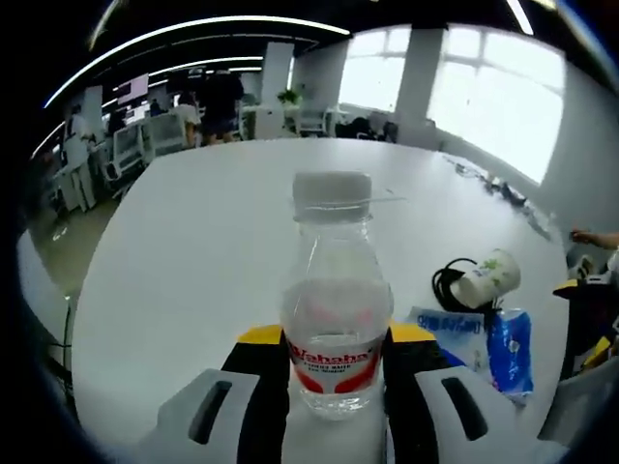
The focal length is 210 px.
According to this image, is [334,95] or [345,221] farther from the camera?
[334,95]

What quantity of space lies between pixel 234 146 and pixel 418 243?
0.736 m

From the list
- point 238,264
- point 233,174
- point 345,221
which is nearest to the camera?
point 345,221

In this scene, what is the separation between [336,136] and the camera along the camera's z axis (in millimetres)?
2509

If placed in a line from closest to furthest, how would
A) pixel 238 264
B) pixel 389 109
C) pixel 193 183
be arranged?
pixel 238 264
pixel 193 183
pixel 389 109

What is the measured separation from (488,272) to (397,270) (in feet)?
0.447

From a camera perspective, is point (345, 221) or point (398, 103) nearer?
point (345, 221)

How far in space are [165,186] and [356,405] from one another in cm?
59.7

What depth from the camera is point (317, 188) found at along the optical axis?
0.247ft

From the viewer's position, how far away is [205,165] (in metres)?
0.519

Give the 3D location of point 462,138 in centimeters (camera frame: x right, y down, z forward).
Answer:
(160.5, -119.4, 188.1)

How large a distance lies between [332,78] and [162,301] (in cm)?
496.6

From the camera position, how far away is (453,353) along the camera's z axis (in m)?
0.173

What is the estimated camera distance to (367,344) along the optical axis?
82 mm

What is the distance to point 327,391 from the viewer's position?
93mm

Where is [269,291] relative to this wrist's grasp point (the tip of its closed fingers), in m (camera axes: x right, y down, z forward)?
(-0.069, 0.013, 0.106)

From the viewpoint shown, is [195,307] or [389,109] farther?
[389,109]

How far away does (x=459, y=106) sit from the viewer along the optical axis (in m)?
1.745

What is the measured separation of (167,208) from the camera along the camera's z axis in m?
0.330

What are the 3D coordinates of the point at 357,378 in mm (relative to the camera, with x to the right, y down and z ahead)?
(15, 74, 89)

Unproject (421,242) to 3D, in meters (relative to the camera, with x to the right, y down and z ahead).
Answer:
(0.168, 0.008, 0.350)

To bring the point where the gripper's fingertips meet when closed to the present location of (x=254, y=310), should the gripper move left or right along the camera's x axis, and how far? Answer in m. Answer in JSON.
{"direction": "left", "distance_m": 0.080}

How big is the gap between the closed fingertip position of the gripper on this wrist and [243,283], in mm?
150

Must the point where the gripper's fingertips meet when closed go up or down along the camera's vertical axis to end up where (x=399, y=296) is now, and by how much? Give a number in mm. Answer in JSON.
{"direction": "down", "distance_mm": 26}

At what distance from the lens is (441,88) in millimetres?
1835

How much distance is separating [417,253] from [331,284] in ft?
0.925

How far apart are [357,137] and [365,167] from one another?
1.921 meters
